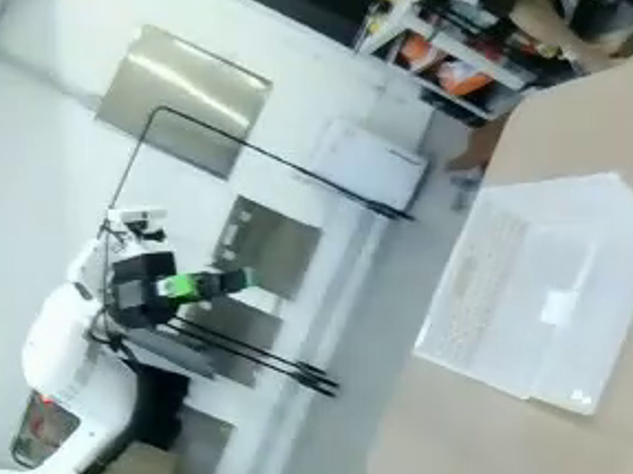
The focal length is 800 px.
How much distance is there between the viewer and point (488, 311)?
0.890m

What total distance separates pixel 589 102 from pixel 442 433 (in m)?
0.431

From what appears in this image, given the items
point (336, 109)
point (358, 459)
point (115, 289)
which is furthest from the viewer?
point (336, 109)

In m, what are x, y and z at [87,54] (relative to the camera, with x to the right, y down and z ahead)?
(-1.137, -0.935, 3.837)

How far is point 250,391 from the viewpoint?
4.045 metres

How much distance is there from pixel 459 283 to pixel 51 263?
3.252 m

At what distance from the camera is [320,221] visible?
4.096 metres

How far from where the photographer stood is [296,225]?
4.067 m

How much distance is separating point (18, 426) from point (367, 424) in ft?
5.836

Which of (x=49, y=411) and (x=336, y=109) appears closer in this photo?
(x=49, y=411)

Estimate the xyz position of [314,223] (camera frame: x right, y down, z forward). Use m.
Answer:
(-0.012, -0.070, 4.089)

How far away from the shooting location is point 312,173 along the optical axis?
4.089 m

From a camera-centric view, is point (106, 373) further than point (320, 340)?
No

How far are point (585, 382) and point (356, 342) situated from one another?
3246 millimetres

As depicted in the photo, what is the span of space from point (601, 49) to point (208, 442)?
8.797ft

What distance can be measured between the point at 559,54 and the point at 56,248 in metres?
2.471

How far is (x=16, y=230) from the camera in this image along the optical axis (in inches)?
147.61

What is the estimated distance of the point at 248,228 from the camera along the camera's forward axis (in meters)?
4.015

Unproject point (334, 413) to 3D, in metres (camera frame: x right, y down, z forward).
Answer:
(0.082, 0.836, 3.740)

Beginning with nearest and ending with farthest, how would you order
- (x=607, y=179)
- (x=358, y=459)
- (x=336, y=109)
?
(x=607, y=179), (x=358, y=459), (x=336, y=109)

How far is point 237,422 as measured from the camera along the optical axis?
4036mm

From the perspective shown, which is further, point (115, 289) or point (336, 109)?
point (336, 109)

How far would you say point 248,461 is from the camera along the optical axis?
4048 millimetres
